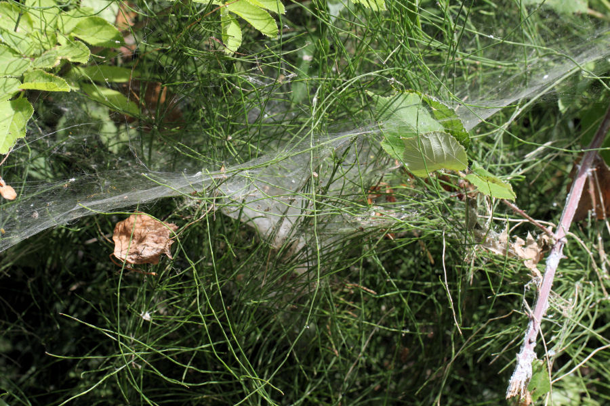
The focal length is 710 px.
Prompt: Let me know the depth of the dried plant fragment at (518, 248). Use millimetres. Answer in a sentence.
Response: The z-distance from the camera to the dried plant fragment at (518, 248) is 579 millimetres.

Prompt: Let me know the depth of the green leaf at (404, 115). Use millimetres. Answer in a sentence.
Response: The z-distance from the camera to the green leaf at (404, 115) is 534 millimetres.

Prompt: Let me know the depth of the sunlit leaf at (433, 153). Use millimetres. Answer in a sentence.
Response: The z-distance from the camera to the sunlit leaf at (433, 153) is 516 millimetres.

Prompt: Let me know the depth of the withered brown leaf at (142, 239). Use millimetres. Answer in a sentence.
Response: The z-distance from the camera to the withered brown leaf at (142, 239) is 560 millimetres.

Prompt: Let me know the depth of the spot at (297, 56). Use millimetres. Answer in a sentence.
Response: The z-distance from the camera to the spot at (297, 56) is 670 millimetres.

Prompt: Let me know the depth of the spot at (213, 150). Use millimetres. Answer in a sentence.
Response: The z-distance from the camera to the spot at (213, 150) is 605 millimetres.

